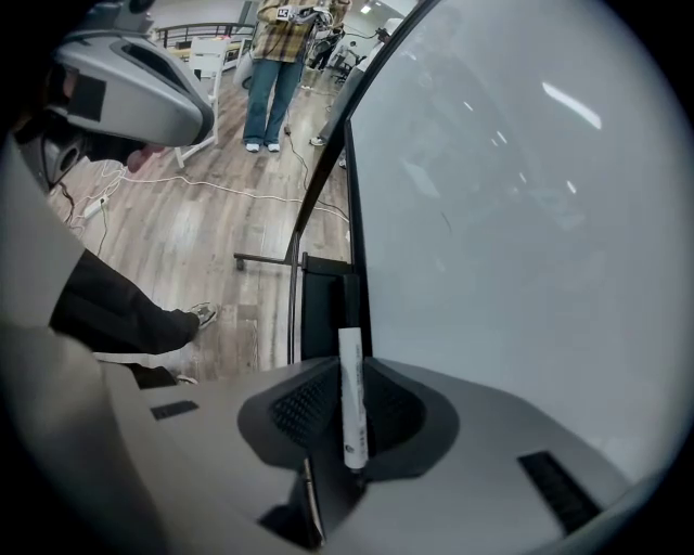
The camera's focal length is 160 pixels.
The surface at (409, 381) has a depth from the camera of 0.072 m.
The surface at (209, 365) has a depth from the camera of 0.626 m.
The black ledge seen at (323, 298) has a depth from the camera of 0.125 m.
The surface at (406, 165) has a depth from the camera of 0.104 m.
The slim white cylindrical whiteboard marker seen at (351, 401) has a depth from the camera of 0.102 m.
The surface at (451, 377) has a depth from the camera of 0.061 m.
